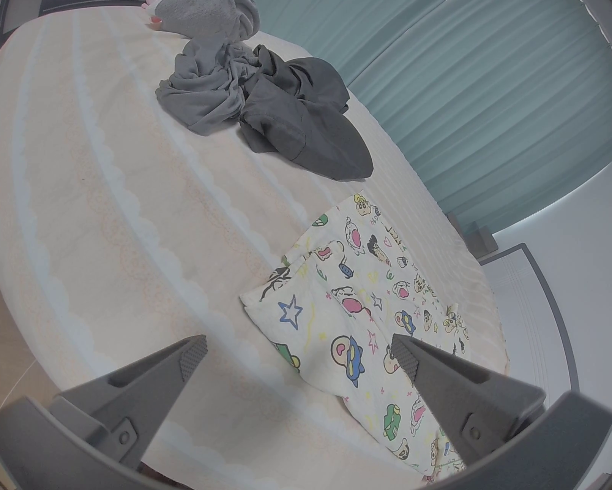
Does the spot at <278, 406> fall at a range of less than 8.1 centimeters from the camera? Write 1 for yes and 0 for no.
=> 0
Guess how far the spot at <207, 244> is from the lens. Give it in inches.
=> It's roughly 5.8 inches from the lens.
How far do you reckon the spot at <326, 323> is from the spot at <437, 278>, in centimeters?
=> Best guess: 49.3 centimeters.
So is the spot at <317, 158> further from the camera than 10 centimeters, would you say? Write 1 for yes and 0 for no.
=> 1
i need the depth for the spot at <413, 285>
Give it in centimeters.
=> Roughly 35.6 centimeters.
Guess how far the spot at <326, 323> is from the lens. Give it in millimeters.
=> That's 168 millimeters.
